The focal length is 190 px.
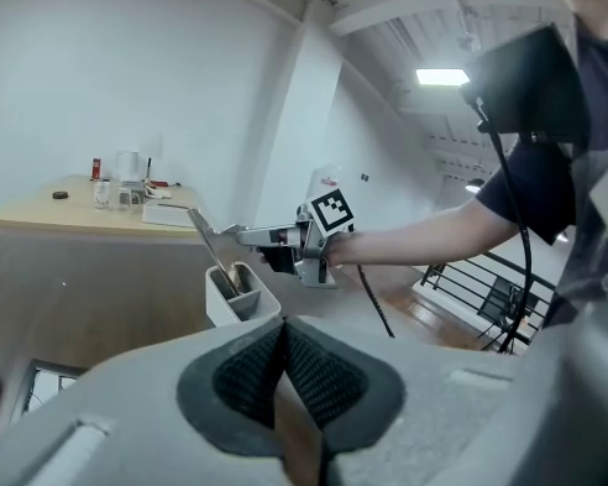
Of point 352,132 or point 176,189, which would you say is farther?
point 352,132

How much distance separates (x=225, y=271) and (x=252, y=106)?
171.1cm

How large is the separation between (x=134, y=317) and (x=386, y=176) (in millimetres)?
3735

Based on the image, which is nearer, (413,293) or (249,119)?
(249,119)

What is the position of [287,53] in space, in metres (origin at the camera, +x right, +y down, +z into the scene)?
(-0.118, -1.824, 1.291)

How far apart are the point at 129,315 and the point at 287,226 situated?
316 mm

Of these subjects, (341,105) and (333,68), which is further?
(341,105)

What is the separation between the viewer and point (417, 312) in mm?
2129

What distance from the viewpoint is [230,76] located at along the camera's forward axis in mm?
1146

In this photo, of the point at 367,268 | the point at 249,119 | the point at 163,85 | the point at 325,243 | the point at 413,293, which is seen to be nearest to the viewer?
the point at 325,243

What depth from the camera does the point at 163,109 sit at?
3.200 feet

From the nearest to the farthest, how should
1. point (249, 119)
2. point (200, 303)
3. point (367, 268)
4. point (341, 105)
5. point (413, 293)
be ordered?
1. point (200, 303)
2. point (249, 119)
3. point (341, 105)
4. point (413, 293)
5. point (367, 268)

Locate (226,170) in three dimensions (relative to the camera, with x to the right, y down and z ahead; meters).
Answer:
(-0.696, -0.661, 1.524)

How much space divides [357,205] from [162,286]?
3035mm

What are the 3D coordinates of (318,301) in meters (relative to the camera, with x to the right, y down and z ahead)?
(0.038, 0.154, 0.487)

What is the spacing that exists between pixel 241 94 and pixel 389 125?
8.507ft

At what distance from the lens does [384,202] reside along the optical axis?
11.586ft

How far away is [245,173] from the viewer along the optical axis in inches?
64.94

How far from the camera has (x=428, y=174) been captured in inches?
177.30

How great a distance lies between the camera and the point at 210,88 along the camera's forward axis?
110.8cm

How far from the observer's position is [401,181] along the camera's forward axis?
3.64m

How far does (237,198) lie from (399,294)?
2418mm

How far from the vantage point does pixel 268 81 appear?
135.4cm
